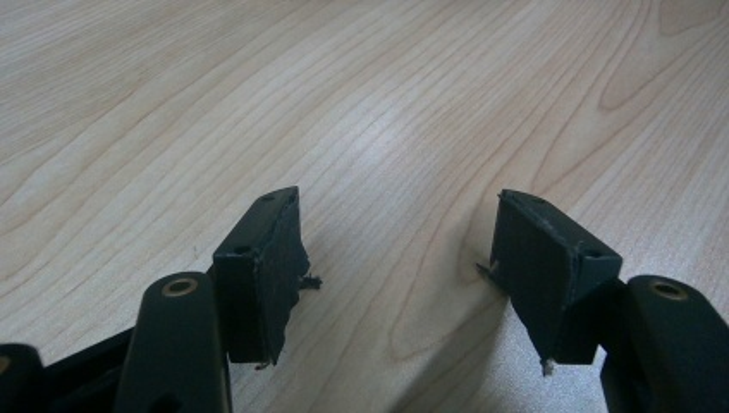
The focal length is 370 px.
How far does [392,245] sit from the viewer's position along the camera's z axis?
4.32 inches

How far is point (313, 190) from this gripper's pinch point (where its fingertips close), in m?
0.029

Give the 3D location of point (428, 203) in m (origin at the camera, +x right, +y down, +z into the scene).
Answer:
(0.020, -0.001, 0.117)

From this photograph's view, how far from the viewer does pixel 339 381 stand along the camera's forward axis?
9.2 centimetres

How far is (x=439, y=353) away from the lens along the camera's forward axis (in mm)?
95

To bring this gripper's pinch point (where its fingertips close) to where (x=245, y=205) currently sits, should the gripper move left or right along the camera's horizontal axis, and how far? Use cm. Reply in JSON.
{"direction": "left", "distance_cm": 4.7}

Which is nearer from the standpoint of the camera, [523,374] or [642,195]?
[523,374]

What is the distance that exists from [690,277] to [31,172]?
205mm

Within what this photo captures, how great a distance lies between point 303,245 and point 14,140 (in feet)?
0.357

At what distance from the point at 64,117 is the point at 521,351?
0.167m

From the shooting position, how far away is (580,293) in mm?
66

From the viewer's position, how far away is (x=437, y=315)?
100 mm

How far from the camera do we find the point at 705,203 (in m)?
0.118

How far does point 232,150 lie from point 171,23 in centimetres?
7.7

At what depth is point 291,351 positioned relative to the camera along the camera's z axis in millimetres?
95

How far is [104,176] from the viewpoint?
4.74 inches

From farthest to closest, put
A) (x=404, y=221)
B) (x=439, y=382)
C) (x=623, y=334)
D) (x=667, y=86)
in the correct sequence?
(x=667, y=86) → (x=404, y=221) → (x=439, y=382) → (x=623, y=334)

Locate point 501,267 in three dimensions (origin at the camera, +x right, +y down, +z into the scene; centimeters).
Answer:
(3.6, 1.6, 9.7)

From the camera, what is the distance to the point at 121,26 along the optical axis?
156 millimetres

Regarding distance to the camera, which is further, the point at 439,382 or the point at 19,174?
the point at 19,174

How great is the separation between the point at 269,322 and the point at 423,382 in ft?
0.149

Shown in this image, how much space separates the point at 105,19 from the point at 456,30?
150 mm

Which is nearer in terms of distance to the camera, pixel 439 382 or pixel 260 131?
pixel 439 382

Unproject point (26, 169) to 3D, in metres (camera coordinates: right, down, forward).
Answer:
(-0.111, -0.012, 0.121)

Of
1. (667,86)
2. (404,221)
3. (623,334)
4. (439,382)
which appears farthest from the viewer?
(667,86)

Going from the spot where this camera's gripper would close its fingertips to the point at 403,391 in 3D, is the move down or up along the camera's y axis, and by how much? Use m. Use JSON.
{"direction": "down", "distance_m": 0.038}

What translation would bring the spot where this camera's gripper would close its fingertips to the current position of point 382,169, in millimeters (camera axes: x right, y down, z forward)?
(-4, -20, 9)
